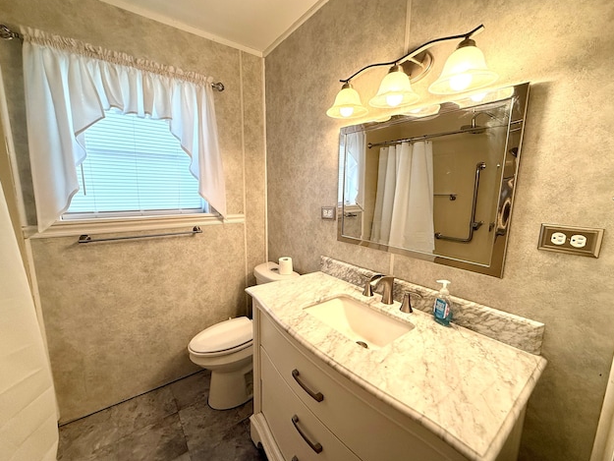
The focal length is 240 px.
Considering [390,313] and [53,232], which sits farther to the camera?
[53,232]

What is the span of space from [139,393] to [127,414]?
141mm

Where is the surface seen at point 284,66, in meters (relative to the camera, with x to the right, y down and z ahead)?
(-0.16, -1.15, 1.70)

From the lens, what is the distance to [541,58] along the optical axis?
740 mm

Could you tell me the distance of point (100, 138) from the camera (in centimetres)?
146

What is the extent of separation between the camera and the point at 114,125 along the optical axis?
1487mm

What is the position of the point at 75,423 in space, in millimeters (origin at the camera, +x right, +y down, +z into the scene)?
(-1419, 1176, 1491)

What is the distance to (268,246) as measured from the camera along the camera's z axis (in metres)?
2.12

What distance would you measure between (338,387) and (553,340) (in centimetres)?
69

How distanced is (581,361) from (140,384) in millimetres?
2300

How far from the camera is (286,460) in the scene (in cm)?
106

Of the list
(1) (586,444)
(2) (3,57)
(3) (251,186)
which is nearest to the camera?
(1) (586,444)

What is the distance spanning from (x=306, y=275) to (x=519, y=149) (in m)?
1.11

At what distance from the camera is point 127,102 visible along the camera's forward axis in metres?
1.43

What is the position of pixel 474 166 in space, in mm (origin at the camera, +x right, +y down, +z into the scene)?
(618, -236, 896)

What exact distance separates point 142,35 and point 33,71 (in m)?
0.60

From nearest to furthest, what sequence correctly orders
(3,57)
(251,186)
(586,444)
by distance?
(586,444) < (3,57) < (251,186)

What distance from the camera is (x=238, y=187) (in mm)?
1918

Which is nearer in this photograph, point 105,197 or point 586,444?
point 586,444

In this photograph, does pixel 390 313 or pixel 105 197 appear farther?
pixel 105 197

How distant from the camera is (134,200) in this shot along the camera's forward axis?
5.22 ft

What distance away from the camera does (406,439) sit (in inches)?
23.3

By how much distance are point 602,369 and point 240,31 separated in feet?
7.78
